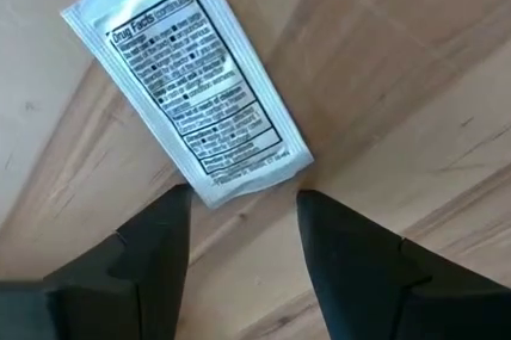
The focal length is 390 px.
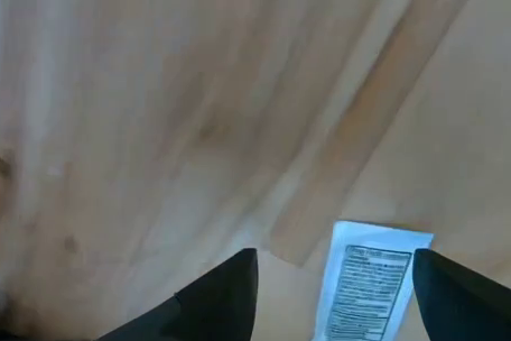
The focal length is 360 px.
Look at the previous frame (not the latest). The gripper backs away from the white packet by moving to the right.
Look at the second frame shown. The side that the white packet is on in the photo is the right.
